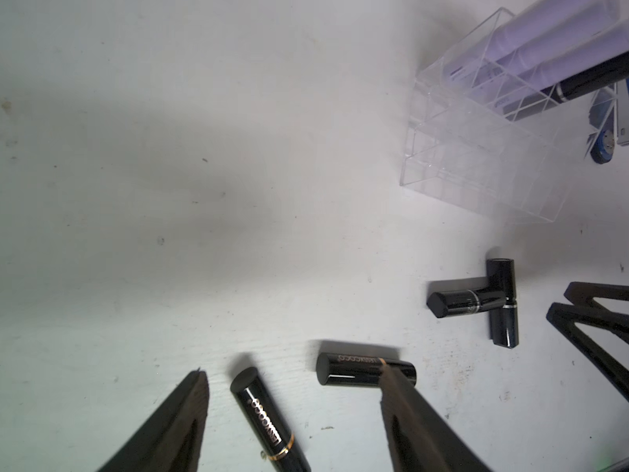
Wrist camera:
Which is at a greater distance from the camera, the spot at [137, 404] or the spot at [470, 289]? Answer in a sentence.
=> That would be the spot at [470, 289].
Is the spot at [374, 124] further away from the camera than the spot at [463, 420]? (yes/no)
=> no
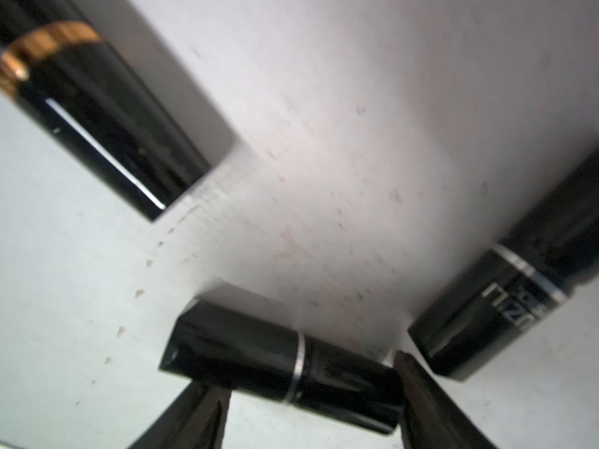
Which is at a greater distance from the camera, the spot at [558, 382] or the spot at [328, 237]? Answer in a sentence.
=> That would be the spot at [558, 382].
